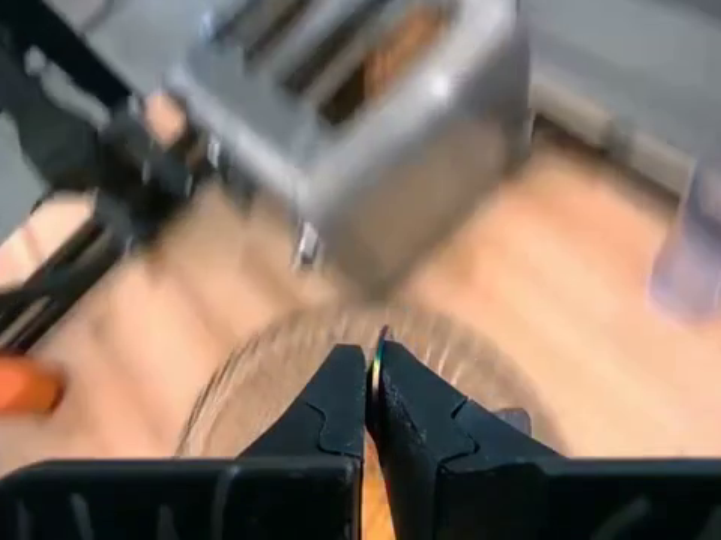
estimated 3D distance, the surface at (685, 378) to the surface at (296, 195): 0.349 meters
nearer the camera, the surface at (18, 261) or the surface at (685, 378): the surface at (685, 378)
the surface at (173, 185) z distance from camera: 0.608 meters
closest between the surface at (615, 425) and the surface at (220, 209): the surface at (615, 425)
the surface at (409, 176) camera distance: 0.383 meters
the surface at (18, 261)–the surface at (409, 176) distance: 0.613 meters
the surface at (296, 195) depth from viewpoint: 0.361 meters
